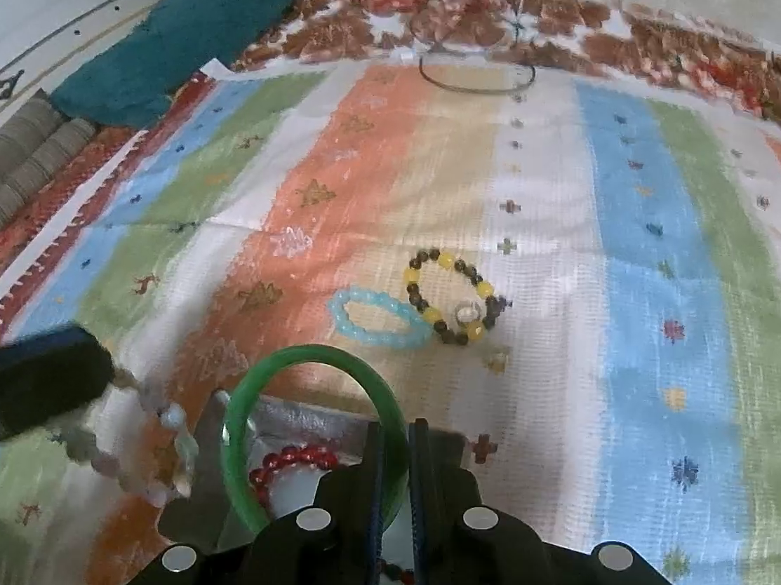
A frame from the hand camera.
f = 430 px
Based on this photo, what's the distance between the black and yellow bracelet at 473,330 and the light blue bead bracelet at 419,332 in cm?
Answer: 3.8 centimetres
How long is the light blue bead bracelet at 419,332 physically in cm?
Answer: 8.0 centimetres
